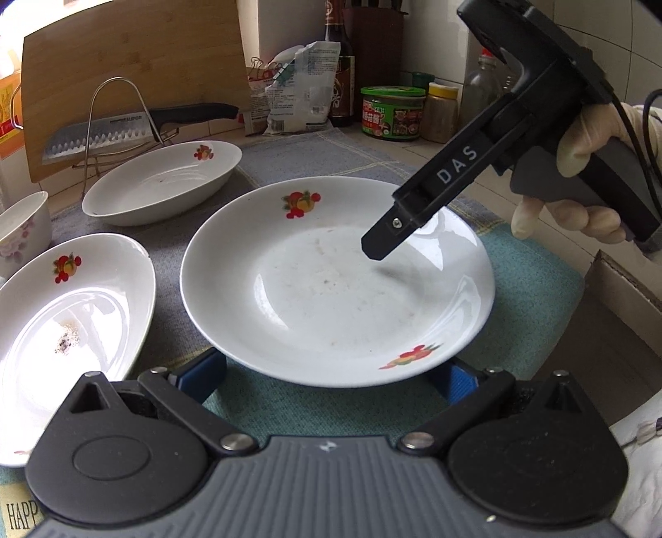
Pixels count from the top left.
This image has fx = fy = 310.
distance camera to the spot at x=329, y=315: 16.7 cm
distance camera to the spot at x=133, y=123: 30.5 cm
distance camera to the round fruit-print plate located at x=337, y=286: 18.5 cm
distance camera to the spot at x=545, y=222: 27.8 cm
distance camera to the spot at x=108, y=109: 28.2 cm
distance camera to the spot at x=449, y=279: 17.4 cm
